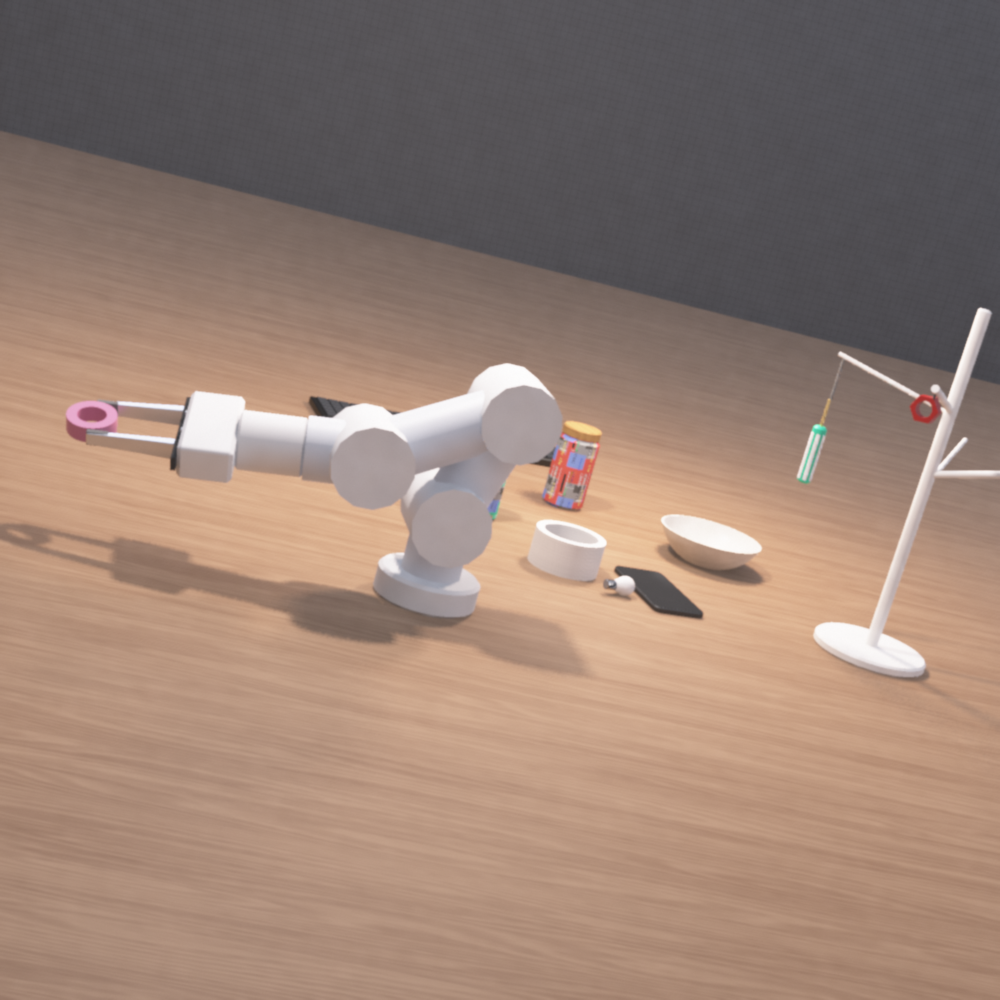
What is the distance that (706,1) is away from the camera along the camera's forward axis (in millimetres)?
5253

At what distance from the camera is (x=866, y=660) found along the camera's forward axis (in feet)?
6.976

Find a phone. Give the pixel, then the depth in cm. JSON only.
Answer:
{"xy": [660, 592], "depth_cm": 219.3}

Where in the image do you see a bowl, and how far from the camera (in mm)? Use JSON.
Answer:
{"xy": [709, 536], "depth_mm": 2488}

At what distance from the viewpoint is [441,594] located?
187.8cm

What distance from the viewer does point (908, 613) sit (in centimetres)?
245.6

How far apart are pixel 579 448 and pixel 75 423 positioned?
90.5 centimetres

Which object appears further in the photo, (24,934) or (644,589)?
(644,589)

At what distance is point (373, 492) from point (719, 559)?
2.403ft

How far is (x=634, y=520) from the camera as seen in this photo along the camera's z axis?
2.560m

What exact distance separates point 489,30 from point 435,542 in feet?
12.106

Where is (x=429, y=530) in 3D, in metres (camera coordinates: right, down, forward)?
(-0.080, 0.034, 1.863)

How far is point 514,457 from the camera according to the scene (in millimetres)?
1855

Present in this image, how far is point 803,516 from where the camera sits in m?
2.901

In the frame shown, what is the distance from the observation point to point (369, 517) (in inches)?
86.73

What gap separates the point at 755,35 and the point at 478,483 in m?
3.821

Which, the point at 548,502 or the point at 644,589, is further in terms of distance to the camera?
the point at 548,502

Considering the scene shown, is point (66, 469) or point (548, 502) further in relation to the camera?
point (548, 502)

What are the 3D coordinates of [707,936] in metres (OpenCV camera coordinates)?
(0.167, 0.352, 1.329)
